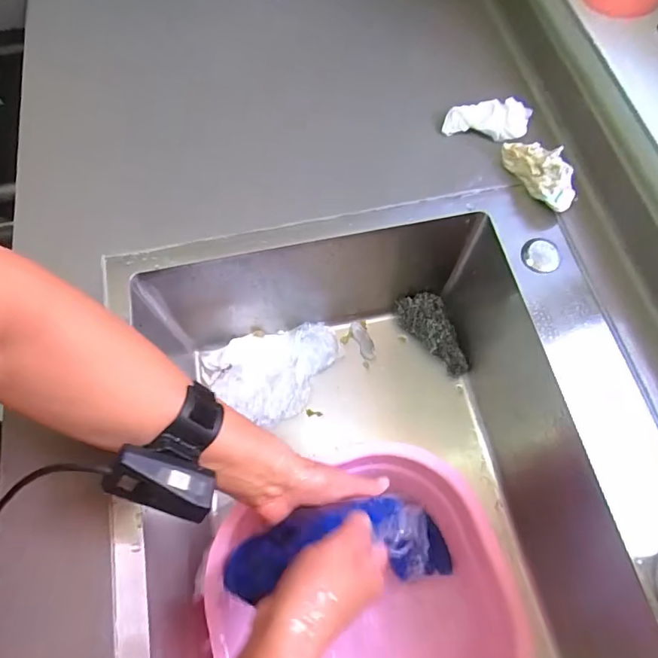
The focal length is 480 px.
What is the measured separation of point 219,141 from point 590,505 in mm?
1030

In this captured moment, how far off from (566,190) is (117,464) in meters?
0.453

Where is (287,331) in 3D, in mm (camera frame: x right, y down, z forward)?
(-54, 3, 620)

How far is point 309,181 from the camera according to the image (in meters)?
1.195

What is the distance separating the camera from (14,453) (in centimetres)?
38.3

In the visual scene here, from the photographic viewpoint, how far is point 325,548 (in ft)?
1.104

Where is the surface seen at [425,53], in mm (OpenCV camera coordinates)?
(157, -449, 775)

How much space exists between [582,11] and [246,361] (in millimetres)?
533

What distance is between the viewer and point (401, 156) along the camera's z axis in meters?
0.987

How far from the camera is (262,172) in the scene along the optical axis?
1.203 m

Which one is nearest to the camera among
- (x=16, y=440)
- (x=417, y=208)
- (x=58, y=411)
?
(x=58, y=411)

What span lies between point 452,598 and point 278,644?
0.276m

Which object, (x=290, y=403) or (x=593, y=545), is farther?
(x=593, y=545)

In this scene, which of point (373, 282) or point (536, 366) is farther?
point (536, 366)

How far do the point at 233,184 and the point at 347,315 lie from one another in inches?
27.80

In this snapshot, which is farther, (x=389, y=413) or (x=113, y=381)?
(x=389, y=413)

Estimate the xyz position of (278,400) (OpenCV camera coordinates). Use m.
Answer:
(-0.061, 0.087, 0.580)

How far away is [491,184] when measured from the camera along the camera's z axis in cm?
48.7

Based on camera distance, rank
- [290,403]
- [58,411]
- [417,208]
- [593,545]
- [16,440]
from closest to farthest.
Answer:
[58,411], [16,440], [417,208], [290,403], [593,545]

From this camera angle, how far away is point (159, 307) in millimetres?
504

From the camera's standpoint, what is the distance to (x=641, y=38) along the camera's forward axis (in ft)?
1.552

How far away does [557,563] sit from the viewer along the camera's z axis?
69.8 centimetres

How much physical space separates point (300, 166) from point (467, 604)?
3.279 feet
